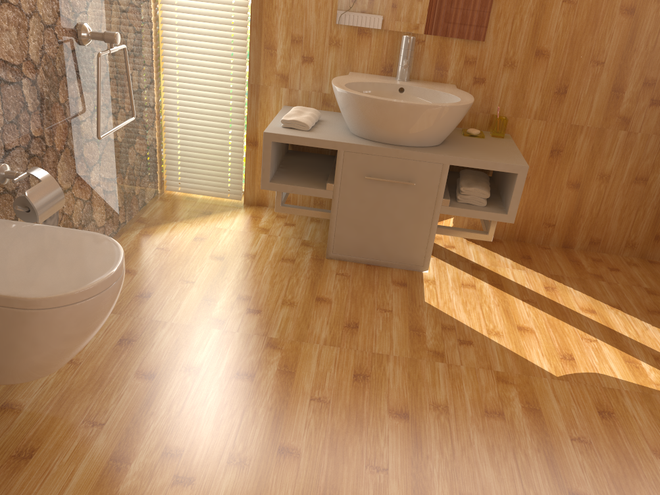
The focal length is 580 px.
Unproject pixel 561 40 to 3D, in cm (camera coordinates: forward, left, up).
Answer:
(267, -106, 95)

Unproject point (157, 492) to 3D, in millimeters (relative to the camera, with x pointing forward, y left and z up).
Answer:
(1520, 448, -637)

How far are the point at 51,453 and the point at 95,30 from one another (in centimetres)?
154

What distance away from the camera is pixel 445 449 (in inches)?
69.0

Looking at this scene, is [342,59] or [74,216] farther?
[342,59]

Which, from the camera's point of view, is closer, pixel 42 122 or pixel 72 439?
pixel 72 439

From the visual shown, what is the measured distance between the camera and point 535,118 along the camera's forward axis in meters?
2.84

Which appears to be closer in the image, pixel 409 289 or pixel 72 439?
pixel 72 439

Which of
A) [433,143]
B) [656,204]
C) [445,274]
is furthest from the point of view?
[656,204]

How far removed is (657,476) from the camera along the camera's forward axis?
1.74 metres

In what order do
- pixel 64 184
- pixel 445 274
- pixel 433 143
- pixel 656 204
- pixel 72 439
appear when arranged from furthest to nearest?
pixel 656 204 > pixel 445 274 > pixel 433 143 > pixel 64 184 > pixel 72 439

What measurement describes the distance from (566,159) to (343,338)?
1.55 meters

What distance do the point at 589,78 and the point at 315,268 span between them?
5.13 ft

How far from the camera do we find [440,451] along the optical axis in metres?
1.74

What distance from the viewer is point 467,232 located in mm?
2644

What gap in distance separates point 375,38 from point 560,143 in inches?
41.3

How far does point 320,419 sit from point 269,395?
0.19 meters

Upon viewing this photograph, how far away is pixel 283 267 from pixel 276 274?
0.25 feet

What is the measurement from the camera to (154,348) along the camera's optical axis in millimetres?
2037

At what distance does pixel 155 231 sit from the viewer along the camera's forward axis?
2823 mm

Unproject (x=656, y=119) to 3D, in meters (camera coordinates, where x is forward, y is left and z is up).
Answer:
(2.78, -1.56, 0.61)

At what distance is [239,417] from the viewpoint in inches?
70.3

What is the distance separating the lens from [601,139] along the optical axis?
9.36 feet
